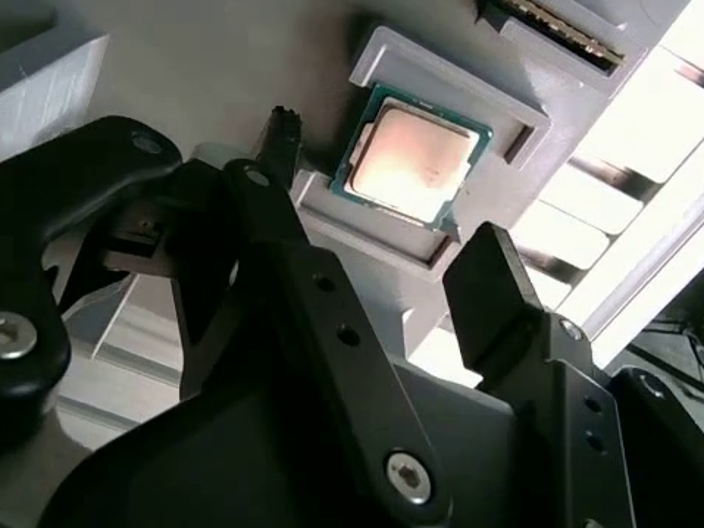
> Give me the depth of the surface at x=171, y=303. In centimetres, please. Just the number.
22.0
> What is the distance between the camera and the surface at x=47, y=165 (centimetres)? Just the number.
9.1
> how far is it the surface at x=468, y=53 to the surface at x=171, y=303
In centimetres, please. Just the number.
13.8
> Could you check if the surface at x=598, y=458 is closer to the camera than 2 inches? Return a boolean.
false
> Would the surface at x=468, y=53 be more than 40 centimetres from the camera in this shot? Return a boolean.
false
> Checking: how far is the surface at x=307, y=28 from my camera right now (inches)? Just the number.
6.4
